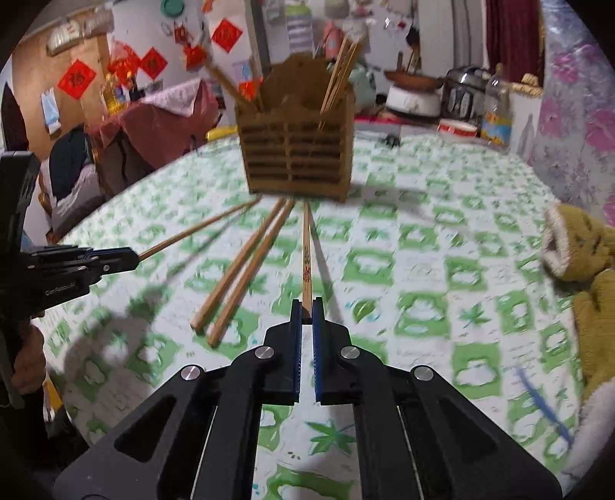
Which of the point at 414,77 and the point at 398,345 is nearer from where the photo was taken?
the point at 398,345

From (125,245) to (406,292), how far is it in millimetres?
344

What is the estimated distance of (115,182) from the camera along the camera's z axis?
1.575 meters

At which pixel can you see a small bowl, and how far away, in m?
[457, 128], 0.505 m

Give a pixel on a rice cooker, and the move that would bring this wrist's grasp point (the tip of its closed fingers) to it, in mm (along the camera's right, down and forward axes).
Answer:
(413,100), offset (382, -563, 548)

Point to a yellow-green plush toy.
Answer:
[584, 253]

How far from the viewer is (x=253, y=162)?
0.304m

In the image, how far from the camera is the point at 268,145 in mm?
280

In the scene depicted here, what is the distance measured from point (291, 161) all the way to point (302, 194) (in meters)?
0.051

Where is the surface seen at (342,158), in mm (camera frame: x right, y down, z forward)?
(40, -102, 263)

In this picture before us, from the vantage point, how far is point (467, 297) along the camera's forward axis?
163 mm

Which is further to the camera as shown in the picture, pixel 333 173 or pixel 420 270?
pixel 333 173

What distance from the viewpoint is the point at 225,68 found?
6.361ft

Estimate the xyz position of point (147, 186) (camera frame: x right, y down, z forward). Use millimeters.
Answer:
(-359, -132, 429)

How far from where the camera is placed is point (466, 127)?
1.684 feet

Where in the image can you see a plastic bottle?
[496, 112]

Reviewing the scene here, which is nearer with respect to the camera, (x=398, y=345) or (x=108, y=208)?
(x=398, y=345)

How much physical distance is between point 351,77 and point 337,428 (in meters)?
0.982

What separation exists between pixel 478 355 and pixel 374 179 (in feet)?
0.943

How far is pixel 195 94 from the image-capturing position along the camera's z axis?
4.811 ft

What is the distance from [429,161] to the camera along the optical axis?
399mm
